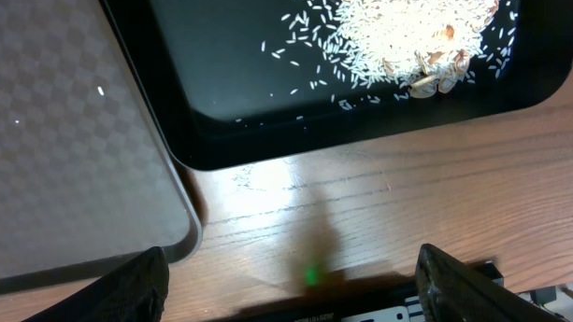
1. Camera distance of the spot at 494,277?
Around 324 mm.
2. how far the spot at 169,7 from the spot at 143,136
Somewhere around 104 mm.
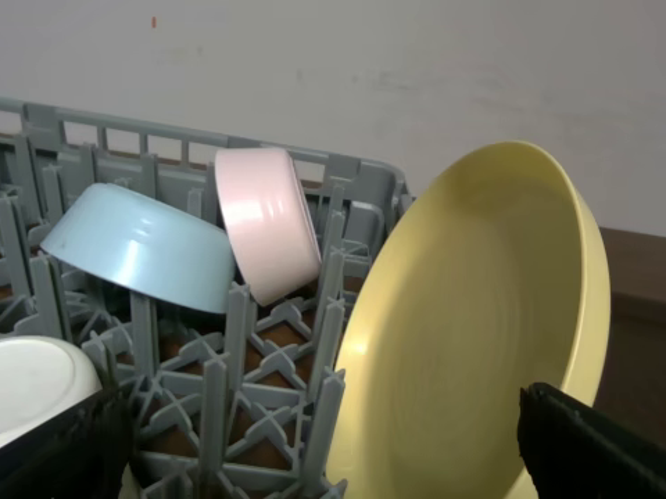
3. Camera distance of the spot at 509,340?
Around 181 mm.
4. how far the spot at 612,50 from the spot at 172,430
Somewhere around 611 mm.
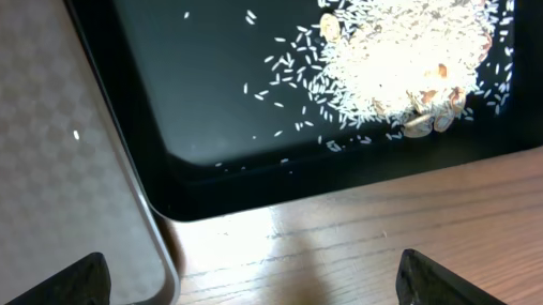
5. Camera distance of the spot at 69,235?
Around 278 mm.
6. how far the spot at 270,278 from the spot at 69,235
Somewhere around 176 mm.
